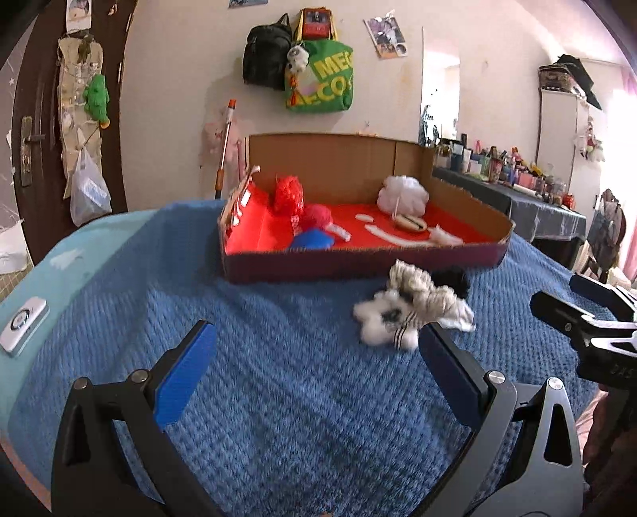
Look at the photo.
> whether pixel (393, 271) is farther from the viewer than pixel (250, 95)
nope
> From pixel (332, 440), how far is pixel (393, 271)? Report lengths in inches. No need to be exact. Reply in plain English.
The Euclidean distance from pixel (332, 440) to pixel (393, 271) measures 6 inches.
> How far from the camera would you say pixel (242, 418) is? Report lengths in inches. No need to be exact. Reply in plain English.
The camera sees pixel (242, 418) at a depth of 5 inches.
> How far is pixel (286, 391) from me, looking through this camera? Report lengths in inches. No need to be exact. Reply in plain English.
The z-distance from the camera to pixel (286, 391) is 5 inches.
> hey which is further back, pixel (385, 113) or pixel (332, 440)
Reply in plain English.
Between pixel (385, 113) and pixel (332, 440), the more distant from the lens is pixel (385, 113).
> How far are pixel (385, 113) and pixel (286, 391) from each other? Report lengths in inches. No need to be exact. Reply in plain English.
The segment joining pixel (385, 113) and pixel (286, 391) has a length of 54 inches.
